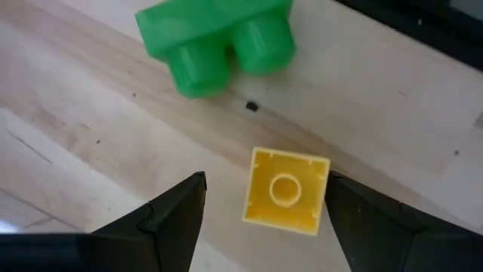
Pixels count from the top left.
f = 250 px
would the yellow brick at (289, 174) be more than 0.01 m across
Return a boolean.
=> True
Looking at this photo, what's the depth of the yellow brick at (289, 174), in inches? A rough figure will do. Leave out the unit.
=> 4
